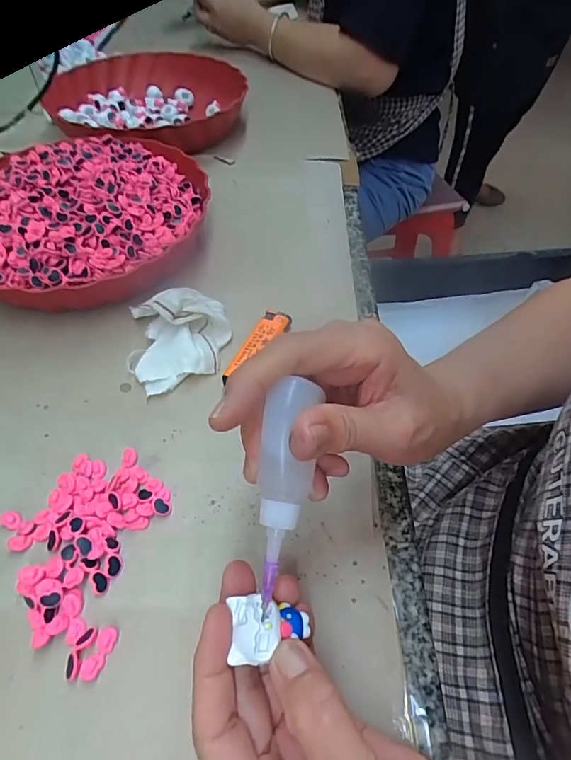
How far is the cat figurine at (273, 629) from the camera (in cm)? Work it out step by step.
Opposite edges: (232, 630), (311, 630)
True size ≈ 3.3 cm
Size in the image = 311 − 232 = 79 px
Focal length ≈ 450 px
Depth = focal length × true size / size in the image = 450 × 3.3 / 79 = 18.8 cm
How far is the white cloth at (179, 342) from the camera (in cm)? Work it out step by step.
Opposite edges: (170, 288), (170, 391)
True size ≈ 8.0 cm
Size in the image = 391 − 288 = 103 px
Depth = focal length × true size / size in the image = 450 × 8.0 / 103 = 35.0 cm
